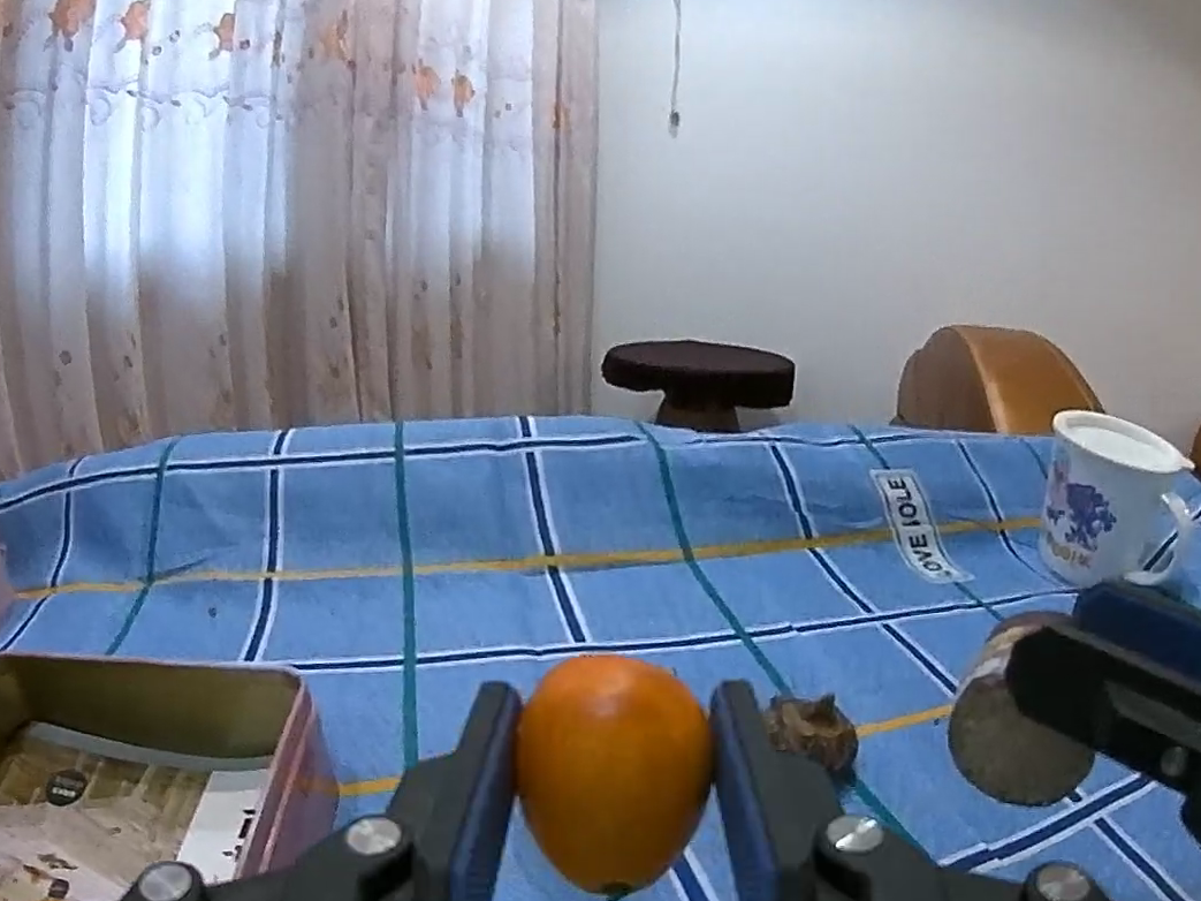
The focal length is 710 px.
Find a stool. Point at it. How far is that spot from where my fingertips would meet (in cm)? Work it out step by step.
Where the fingertips would meet: pixel (613, 708), depth ≈ 13.1 cm
Stool: pixel (707, 378), depth ≈ 202.3 cm
Forward = object depth − fingertip depth = 202.3 − 13.1 = 189.2 cm
Right of the fingertips ≈ 27.2 cm
Down from the fingertips ≈ -46.3 cm
Distance = √(forward² + right² + down²) = √(189.2² + 27.2² + (-46.3)²) = 196.7 cm
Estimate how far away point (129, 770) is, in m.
0.21
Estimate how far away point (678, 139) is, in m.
2.29
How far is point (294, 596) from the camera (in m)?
0.34
